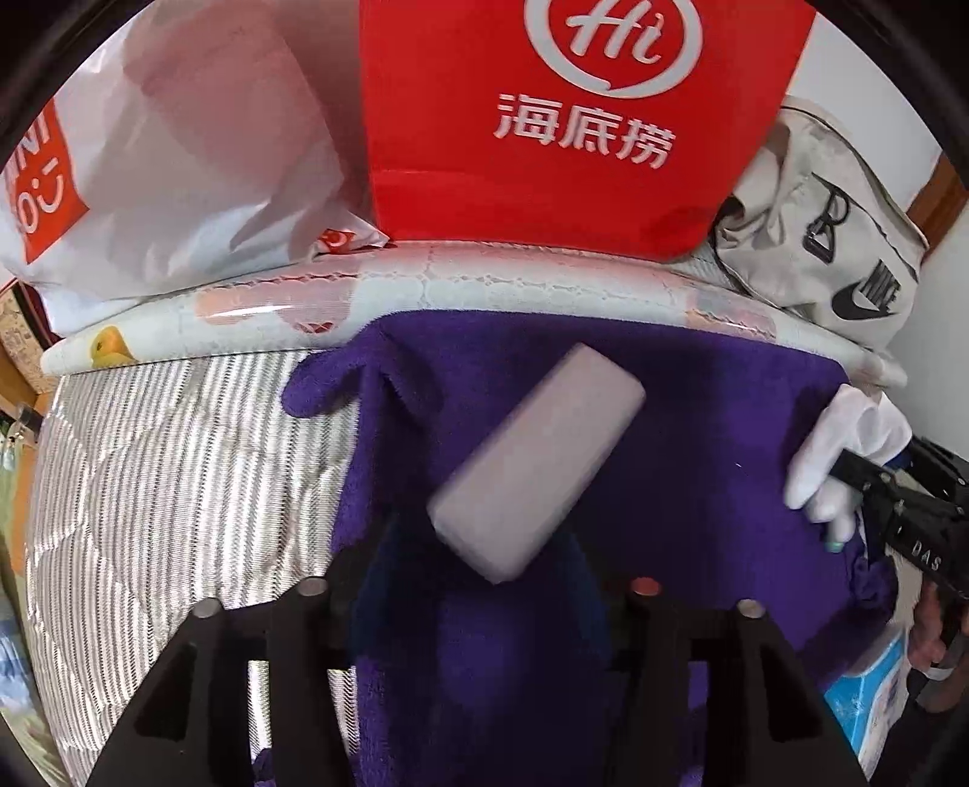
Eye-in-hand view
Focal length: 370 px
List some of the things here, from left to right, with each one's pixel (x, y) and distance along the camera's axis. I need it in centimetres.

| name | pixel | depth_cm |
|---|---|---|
| purple towel | [463, 679] | 11.8 |
| white rectangular block | [499, 509] | 10.0 |

